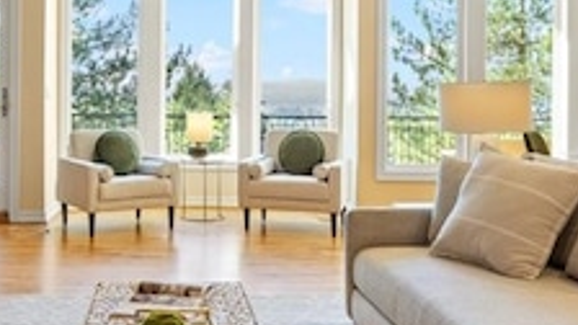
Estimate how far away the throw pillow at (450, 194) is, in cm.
356.6
